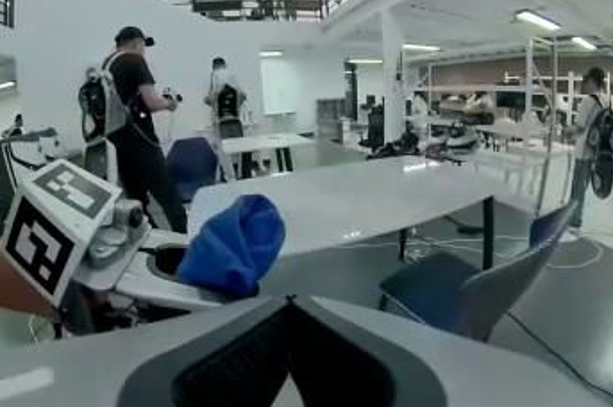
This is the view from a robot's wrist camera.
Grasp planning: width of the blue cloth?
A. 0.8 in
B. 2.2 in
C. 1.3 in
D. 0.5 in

B.

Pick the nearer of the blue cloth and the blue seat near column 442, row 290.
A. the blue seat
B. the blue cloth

B.

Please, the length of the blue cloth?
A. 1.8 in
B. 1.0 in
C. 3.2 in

C.

